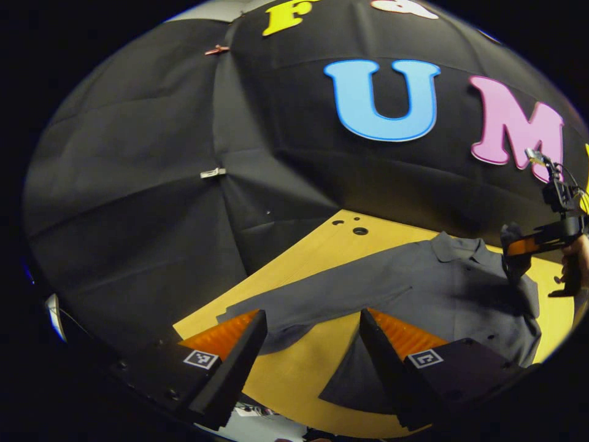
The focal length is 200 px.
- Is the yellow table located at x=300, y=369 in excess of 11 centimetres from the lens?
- yes
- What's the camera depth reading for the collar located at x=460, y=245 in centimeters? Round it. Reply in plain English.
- From the viewpoint of this photo, the collar located at x=460, y=245 is 47 centimetres away.
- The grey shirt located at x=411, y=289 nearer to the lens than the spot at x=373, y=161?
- yes
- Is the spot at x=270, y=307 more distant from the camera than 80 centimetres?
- no
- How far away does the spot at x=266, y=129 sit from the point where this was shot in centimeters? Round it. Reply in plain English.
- The spot at x=266, y=129 appears at a camera distance of 71 centimetres.
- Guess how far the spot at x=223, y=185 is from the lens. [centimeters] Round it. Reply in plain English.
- The distance from the camera to the spot at x=223, y=185 is 72 centimetres.
